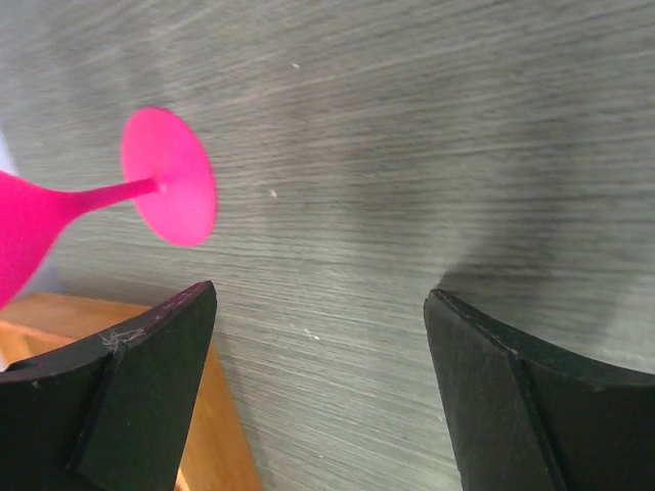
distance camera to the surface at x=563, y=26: 4.0in.
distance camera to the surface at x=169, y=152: 8.0in.
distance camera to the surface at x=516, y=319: 5.3in.
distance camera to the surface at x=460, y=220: 5.3in.
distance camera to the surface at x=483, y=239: 5.2in.
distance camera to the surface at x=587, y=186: 4.4in.
